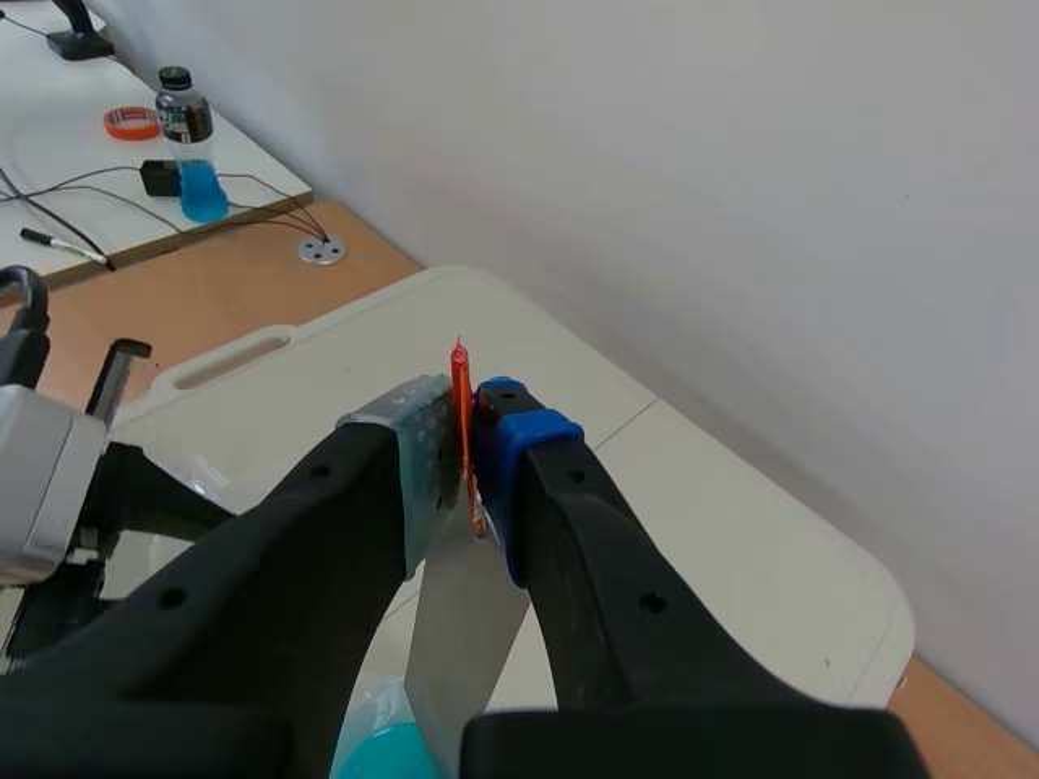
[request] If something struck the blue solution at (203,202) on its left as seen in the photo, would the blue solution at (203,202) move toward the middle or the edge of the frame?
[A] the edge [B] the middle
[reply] [B] the middle
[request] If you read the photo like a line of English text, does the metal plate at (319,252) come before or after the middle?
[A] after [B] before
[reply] [B] before
